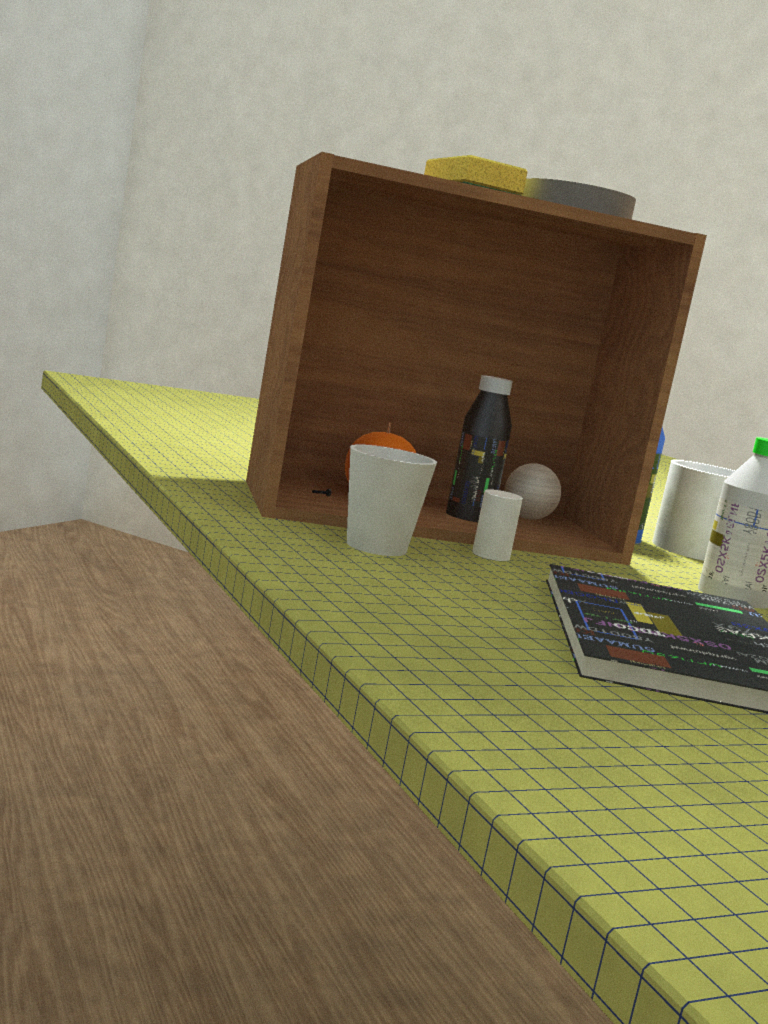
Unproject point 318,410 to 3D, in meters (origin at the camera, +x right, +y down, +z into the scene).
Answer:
(-0.065, -0.101, 1.081)

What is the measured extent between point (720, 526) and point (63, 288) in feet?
11.42

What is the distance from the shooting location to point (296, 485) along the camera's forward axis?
3.455 ft

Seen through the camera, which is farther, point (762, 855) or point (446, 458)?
point (446, 458)

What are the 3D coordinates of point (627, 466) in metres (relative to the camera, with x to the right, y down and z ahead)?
(0.230, -0.043, 1.030)

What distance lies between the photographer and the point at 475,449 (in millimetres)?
1024

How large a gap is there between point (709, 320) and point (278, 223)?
1.55 m

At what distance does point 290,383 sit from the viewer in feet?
3.00

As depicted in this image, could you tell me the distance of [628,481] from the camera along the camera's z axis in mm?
1024

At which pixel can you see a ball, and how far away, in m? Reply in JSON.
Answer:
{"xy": [535, 490], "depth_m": 1.072}

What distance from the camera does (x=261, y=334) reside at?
3.98m

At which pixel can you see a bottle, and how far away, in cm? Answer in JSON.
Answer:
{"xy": [481, 449], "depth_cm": 102.2}

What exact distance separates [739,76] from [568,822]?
324.1 cm

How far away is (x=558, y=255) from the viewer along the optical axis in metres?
1.10

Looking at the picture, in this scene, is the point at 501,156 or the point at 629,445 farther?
the point at 501,156

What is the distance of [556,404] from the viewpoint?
1.13 metres

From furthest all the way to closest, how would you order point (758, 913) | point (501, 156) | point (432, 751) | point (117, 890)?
point (501, 156), point (117, 890), point (432, 751), point (758, 913)

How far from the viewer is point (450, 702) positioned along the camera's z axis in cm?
57.8

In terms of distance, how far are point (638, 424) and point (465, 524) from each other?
0.19 m
